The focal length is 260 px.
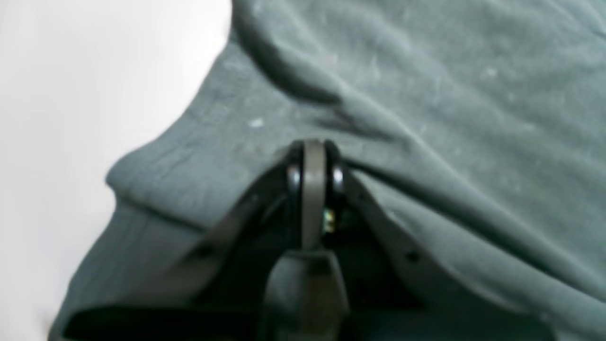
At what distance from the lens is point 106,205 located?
0.391 ft

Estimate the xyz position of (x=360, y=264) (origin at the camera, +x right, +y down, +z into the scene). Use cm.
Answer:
(1.6, 2.8, 7.8)

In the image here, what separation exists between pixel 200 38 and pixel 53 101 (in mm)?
73

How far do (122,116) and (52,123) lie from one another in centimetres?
3.1

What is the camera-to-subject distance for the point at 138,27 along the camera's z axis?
118 mm

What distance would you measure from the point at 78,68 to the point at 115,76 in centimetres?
1.7

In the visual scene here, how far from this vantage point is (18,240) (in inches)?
4.42

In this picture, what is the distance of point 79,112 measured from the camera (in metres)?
0.117

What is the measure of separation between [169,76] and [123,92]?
0.072ft

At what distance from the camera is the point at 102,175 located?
4.72 inches

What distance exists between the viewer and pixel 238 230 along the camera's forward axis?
2.80 inches

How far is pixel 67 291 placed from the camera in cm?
11.5

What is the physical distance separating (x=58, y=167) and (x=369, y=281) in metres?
0.143

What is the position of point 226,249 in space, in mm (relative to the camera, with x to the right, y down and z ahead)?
(-21, 19, 64)

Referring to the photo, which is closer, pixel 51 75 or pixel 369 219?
pixel 369 219

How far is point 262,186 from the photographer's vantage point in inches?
3.64

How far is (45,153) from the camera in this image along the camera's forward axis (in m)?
0.116

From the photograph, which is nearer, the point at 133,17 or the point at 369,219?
the point at 369,219

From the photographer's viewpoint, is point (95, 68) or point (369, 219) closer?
point (369, 219)

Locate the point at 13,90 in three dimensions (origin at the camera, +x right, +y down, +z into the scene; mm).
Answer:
(-136, -38, 115)
